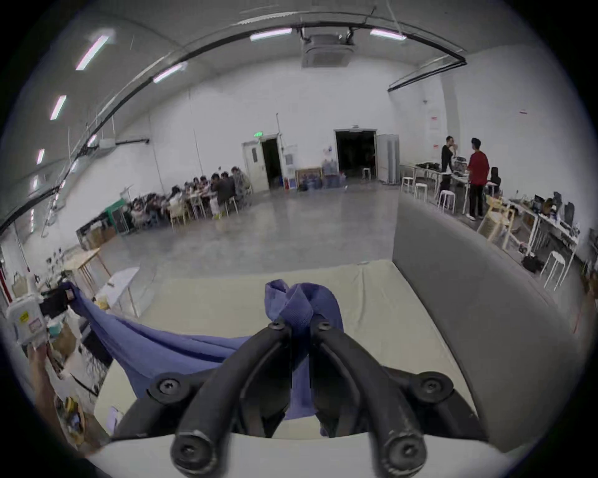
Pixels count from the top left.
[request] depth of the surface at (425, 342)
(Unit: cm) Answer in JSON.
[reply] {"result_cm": 60.8}
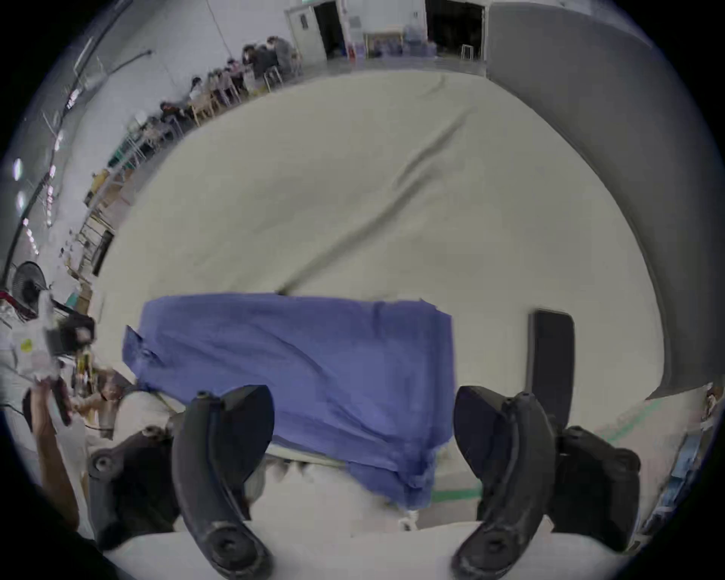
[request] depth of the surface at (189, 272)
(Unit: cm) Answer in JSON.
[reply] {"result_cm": 32.7}
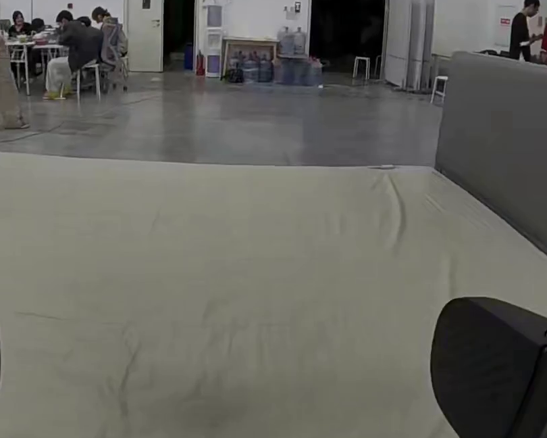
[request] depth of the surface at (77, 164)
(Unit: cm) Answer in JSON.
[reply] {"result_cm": 135.9}
